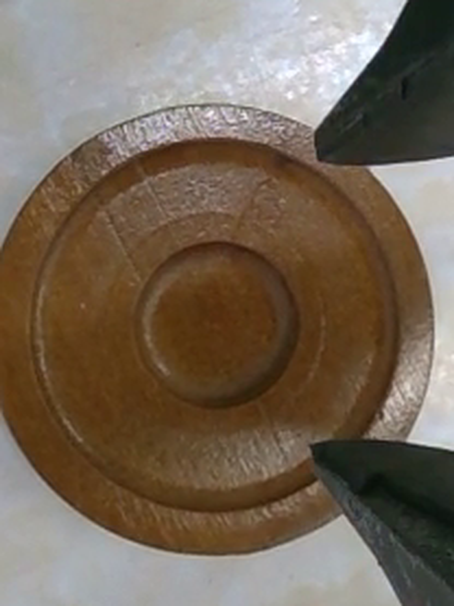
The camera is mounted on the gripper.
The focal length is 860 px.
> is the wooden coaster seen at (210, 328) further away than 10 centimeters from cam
yes
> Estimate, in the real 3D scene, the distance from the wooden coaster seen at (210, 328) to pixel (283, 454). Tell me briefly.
Roughly 3.6 centimeters.
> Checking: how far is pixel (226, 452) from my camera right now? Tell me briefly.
Around 20.9 centimeters.
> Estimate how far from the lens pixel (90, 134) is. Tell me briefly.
21.5 centimeters from the camera.
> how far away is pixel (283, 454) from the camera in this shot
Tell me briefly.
Depth: 21.0 centimeters.
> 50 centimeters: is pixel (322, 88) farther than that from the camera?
no
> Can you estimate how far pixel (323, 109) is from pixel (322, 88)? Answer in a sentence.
It comes to 0.6 centimeters.
